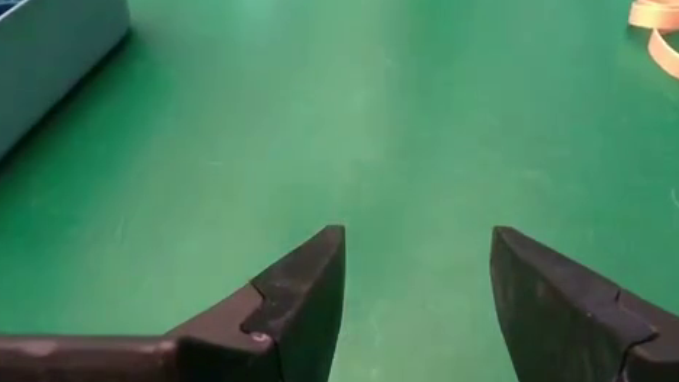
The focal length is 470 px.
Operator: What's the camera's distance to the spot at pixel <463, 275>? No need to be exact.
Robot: It's roughly 0.23 m from the lens.
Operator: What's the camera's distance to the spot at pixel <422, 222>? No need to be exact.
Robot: It's roughly 0.25 m from the lens.
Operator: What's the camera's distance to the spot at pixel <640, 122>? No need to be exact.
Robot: It's roughly 0.29 m from the lens.
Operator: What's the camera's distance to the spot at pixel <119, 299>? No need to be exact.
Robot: It's roughly 0.23 m from the lens.
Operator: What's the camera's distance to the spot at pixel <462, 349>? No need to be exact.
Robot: It's roughly 0.21 m from the lens.
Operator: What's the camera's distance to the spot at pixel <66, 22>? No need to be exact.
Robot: It's roughly 0.31 m from the lens.
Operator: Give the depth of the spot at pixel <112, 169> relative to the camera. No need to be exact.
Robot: Somewhere near 0.29 m.
